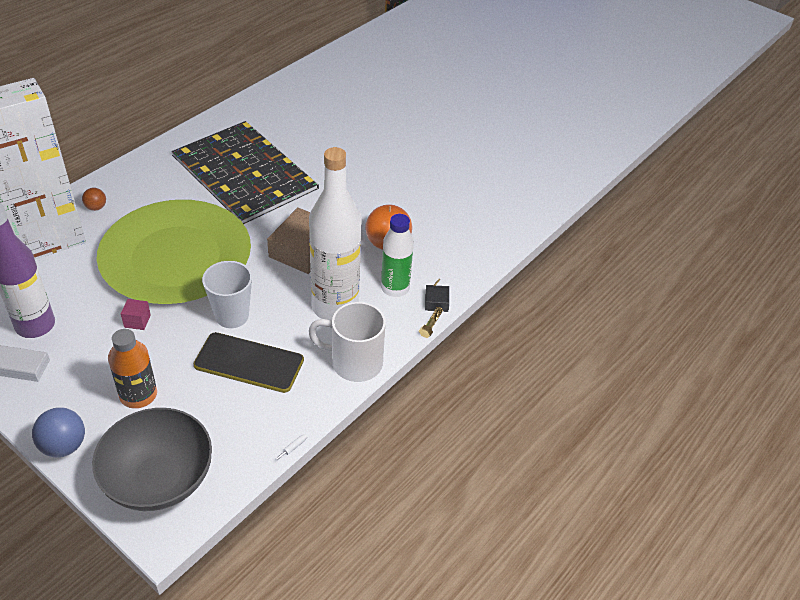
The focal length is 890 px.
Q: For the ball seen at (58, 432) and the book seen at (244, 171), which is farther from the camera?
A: Looks like the book.
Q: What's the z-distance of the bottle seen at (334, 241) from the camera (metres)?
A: I'd say 1.27 m.
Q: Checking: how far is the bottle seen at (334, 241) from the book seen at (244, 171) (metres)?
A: Around 0.43 m, point to point.
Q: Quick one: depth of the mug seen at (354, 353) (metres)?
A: I'd say 1.27 m.
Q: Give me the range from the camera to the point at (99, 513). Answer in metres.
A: 1.15 m from the camera.
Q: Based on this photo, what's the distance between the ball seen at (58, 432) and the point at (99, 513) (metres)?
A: approx 0.12 m
